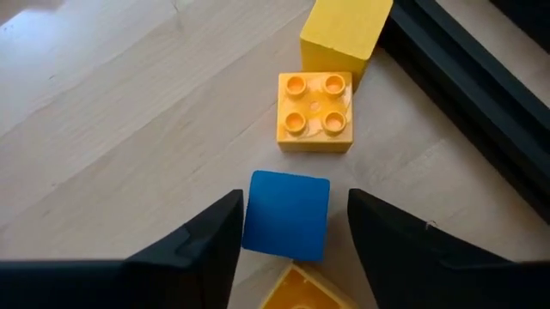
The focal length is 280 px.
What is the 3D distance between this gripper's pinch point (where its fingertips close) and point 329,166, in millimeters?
34

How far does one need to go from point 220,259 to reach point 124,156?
0.109m

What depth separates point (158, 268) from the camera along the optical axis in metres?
0.043

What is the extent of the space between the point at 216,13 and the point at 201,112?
6.1cm

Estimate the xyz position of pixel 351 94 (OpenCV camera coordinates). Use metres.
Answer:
(0.032, -0.026, 0.120)

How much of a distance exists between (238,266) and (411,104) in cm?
11.5

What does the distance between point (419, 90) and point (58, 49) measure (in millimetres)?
208

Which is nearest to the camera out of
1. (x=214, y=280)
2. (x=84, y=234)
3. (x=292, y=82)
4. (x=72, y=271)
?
(x=72, y=271)

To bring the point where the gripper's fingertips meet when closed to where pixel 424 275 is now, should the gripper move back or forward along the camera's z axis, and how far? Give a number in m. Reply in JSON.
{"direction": "back", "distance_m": 0.044}

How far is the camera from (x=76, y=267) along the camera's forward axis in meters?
0.035

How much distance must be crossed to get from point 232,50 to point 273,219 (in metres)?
0.100

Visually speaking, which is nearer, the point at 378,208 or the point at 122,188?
the point at 378,208

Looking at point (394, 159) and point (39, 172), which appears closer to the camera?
point (394, 159)

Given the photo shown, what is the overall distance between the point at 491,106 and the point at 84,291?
0.142 m

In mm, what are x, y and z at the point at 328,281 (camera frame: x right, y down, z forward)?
(23, 56, 122)

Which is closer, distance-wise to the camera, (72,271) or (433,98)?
(72,271)

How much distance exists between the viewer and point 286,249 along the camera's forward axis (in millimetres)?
100

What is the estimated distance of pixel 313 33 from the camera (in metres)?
0.116

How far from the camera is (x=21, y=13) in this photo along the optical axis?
176 mm

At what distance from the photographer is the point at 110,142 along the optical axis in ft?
0.508

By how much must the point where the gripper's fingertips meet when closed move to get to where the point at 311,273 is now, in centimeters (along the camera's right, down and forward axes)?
(0.4, 3.0, 0.5)

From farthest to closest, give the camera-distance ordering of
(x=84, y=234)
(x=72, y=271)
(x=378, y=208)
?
(x=84, y=234) → (x=378, y=208) → (x=72, y=271)

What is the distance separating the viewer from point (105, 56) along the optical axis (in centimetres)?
16.5

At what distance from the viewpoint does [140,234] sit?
0.143 m

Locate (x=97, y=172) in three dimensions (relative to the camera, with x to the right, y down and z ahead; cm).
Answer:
(-9.8, 0.9, 15.2)

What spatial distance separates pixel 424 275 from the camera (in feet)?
0.214

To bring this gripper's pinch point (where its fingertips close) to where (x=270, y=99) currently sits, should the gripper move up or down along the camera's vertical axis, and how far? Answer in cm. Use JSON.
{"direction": "up", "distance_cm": 4.8}
